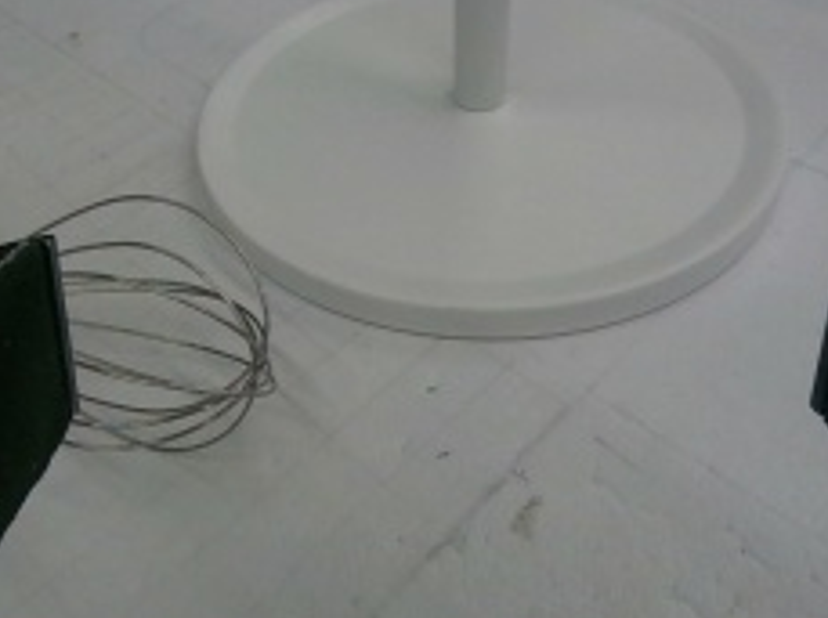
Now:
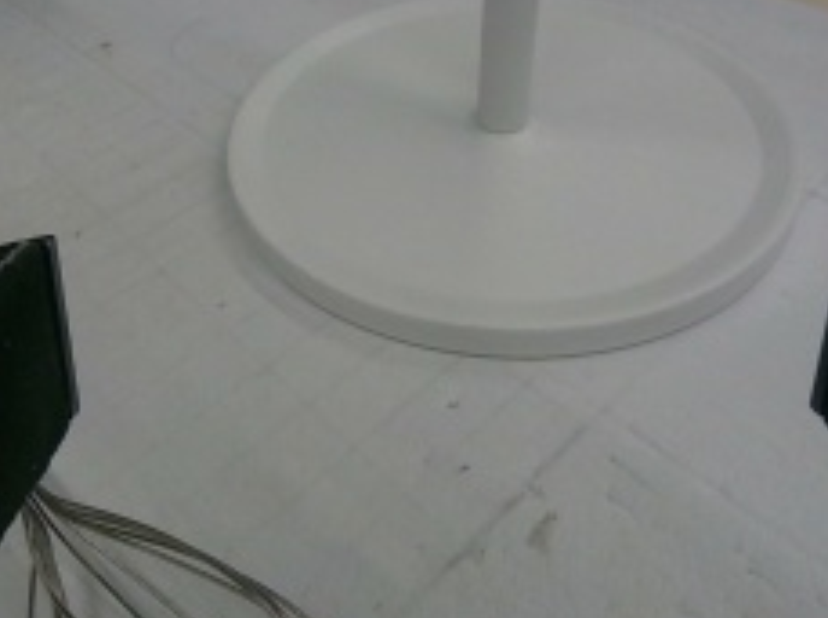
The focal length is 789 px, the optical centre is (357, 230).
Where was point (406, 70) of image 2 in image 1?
[381, 50]
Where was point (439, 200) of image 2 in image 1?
[415, 180]
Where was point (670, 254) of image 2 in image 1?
[654, 228]
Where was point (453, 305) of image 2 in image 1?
[431, 286]
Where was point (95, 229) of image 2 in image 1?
[63, 221]
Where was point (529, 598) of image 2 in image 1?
[513, 586]
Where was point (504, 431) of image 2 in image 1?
[485, 415]
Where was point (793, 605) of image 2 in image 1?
[787, 585]
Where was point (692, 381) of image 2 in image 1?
[679, 357]
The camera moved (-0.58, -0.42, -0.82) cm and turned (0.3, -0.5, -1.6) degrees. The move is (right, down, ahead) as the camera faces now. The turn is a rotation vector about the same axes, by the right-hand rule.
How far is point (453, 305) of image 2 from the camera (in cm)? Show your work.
Same point in image 1: (431, 286)
Lens distortion: small
Corrected for the turn = (431, 286) rotated by (-0.3, 0.5, 1.6) degrees = (436, 292)
Disparity in x = 436 - 453 = -17 px
Pixels from centre = 436 - 357 = 79 px
Depth = (focal length * move right - pixels from centre * move ahead) / disparity = (789 * (-0.58) - 79 * (-0.82)) / (-17) = (-457.62 - (-64.78)) / (-17) = -392.84 / (-17) = 23.1 cm
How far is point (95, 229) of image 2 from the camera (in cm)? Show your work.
Same point in image 1: (63, 221)
Lens distortion: small
Corrected for the turn = (63, 221) rotated by (-0.3, 0.5, 1.6) degrees = (71, 217)
Disparity in x = 71 - 95 = -24 px
Pixels from centre = 71 - 357 = -286 px
Depth = (focal length * move right - pixels from centre * move ahead) / disparity = (789 * (-0.58) - (-286) * (-0.82)) / (-24) = (-457.62 - 234.52) / (-24) = -692.14 / (-24) = 28.8 cm
